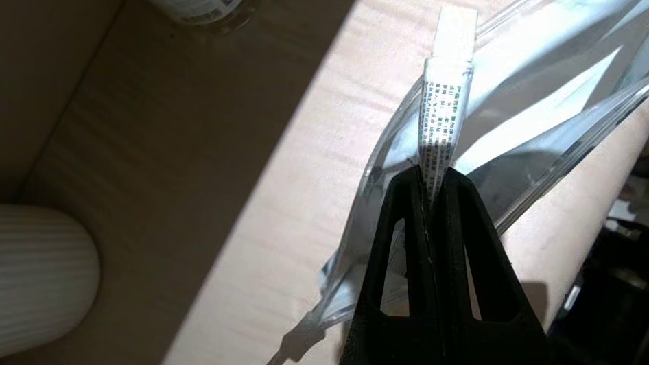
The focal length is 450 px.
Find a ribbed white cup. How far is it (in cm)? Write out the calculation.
Pixel: (25, 266)
Edges: (24, 206), (24, 349)
Span in the image = 349 − 206 = 143 px
True span ≈ 8.4 cm
Depth = focal length × true span / span in the image = 450 × 8.4 / 143 = 26.4 cm
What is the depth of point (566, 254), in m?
0.27
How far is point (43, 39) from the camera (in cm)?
27.3
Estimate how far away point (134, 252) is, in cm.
29.7
